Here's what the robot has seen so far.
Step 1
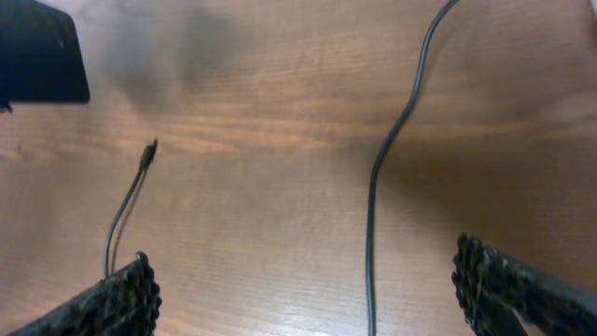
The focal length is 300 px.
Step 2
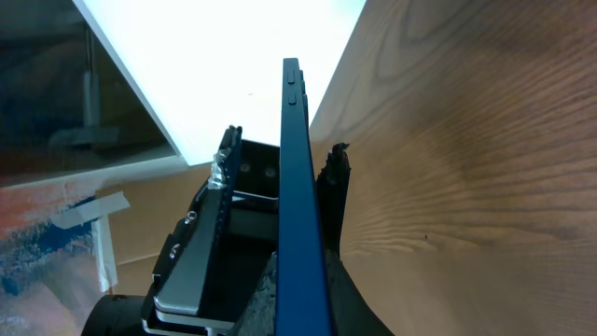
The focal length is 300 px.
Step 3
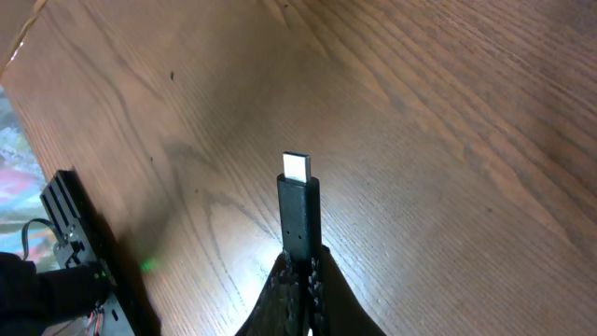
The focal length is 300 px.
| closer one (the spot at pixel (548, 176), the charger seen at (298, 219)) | The charger seen at (298, 219). |
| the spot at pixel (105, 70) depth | 49.2 centimetres. |
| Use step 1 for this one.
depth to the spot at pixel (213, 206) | 29.2 centimetres. |
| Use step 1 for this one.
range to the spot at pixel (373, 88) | 27.9 centimetres. |
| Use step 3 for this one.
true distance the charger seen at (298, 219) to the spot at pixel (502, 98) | 25.3 centimetres. |
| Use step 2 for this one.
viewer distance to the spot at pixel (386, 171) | 46.6 centimetres. |
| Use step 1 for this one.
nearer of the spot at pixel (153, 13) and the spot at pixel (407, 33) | The spot at pixel (407, 33). |
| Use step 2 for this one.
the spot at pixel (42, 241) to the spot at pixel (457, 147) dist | 94.2 centimetres. |
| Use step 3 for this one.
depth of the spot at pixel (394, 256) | 27.3 centimetres. |
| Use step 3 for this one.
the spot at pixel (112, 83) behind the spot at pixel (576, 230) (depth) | 25.7 centimetres. |
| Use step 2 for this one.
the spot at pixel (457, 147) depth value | 31.3 centimetres. |
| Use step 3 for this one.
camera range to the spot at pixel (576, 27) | 24.0 centimetres. |
